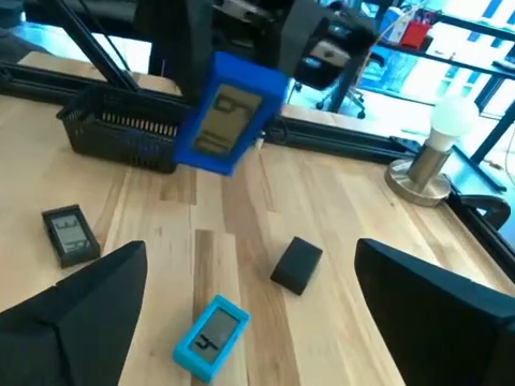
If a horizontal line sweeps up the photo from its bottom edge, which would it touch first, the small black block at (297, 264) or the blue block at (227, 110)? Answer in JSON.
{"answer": "the small black block"}
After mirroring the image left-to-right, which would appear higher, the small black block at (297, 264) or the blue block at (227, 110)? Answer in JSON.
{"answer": "the blue block"}
